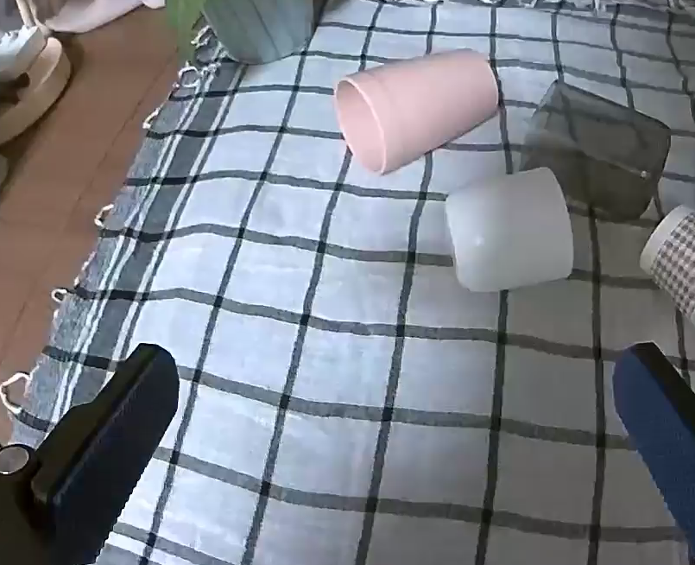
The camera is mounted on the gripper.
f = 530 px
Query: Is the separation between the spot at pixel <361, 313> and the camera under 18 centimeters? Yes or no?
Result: no
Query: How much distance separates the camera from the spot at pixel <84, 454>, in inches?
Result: The camera is 3.0 inches from the spot at pixel <84, 454>.
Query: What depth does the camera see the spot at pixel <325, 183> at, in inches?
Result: It's 15.1 inches away.
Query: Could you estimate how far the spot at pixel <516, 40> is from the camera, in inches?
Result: 17.4 inches or so.
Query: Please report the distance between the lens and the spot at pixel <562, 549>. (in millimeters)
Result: Close to 236 millimeters.
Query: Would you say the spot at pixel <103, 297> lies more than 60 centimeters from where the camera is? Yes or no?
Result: no
